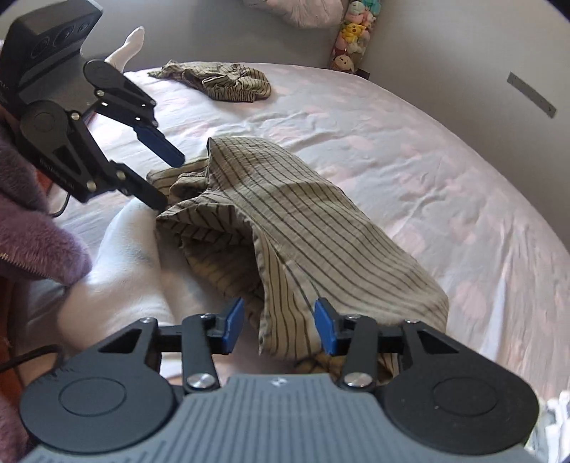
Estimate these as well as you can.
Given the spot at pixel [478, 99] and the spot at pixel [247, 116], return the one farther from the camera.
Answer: spot at pixel [478, 99]
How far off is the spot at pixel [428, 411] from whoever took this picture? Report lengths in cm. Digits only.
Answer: 4.1
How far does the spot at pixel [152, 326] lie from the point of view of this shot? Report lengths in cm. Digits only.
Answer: 7.9
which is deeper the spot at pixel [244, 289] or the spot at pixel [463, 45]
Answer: spot at pixel [463, 45]
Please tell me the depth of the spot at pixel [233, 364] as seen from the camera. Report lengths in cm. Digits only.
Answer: 21.3
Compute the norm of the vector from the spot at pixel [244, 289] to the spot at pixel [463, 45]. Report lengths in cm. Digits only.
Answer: 223.4
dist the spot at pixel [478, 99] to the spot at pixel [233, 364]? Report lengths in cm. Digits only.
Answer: 217.8
